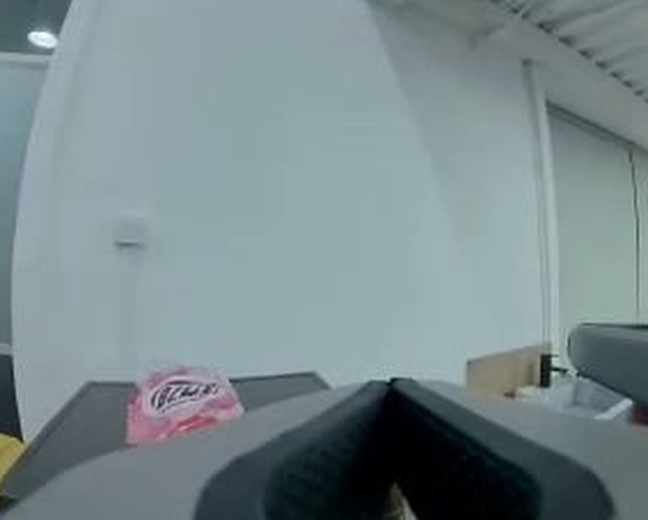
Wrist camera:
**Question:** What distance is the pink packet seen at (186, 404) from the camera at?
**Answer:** 0.64m.

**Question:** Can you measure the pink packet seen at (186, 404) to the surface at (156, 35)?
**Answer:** 1.18m.

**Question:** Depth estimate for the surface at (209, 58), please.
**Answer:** 1.10m.

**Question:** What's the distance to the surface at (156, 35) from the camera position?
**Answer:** 1.04m.

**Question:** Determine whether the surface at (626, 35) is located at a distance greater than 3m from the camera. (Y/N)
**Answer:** N.

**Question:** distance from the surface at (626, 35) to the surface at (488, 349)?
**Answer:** 2.16m.

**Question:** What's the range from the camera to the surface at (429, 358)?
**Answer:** 1.41m.

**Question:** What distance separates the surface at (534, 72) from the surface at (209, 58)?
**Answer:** 1.82m.

